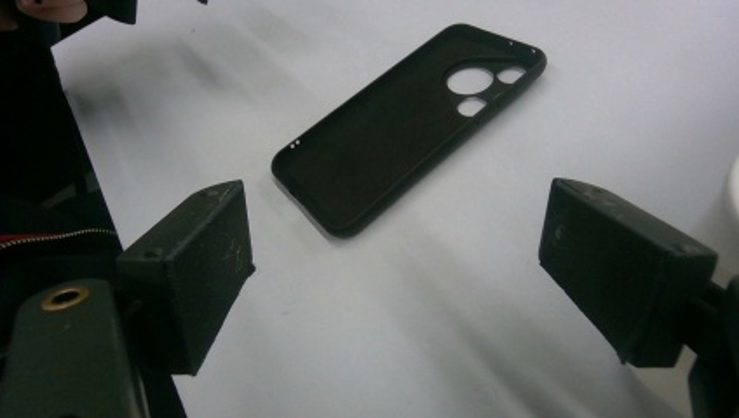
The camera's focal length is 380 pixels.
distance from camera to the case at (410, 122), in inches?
about 8.9 inches
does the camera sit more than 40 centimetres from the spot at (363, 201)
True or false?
false
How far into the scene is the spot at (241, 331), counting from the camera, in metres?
about 0.177 metres
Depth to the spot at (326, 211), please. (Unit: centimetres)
about 20.3 centimetres
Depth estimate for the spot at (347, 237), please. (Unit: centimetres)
about 19.3 centimetres
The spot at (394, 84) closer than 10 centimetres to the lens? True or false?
false
